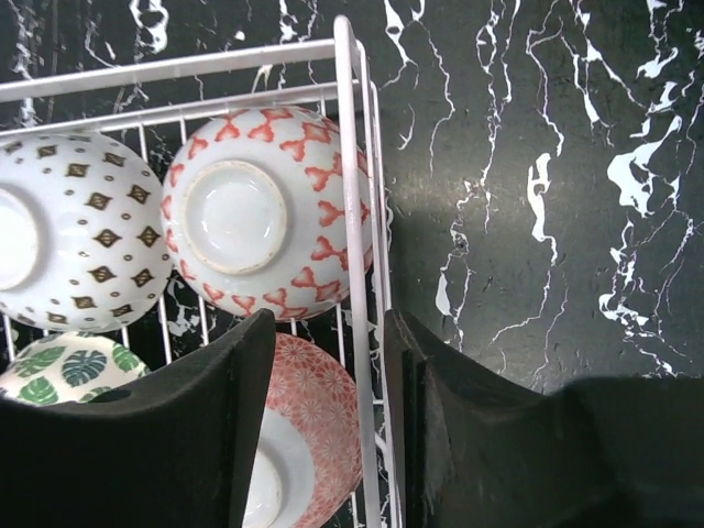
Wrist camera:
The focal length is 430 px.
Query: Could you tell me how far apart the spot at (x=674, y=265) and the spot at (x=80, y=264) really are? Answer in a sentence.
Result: The distance from the spot at (x=674, y=265) to the spot at (x=80, y=264) is 12.8 inches.
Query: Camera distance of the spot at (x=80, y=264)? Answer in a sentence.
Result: The image puts the spot at (x=80, y=264) at a depth of 8.1 inches.
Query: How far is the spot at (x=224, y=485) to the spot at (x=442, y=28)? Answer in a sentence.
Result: The distance separating the spot at (x=224, y=485) and the spot at (x=442, y=28) is roughly 10.4 inches.
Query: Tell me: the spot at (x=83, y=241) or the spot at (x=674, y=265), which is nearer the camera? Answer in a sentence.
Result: Of the spot at (x=674, y=265) and the spot at (x=83, y=241), the one nearer the lens is the spot at (x=83, y=241).
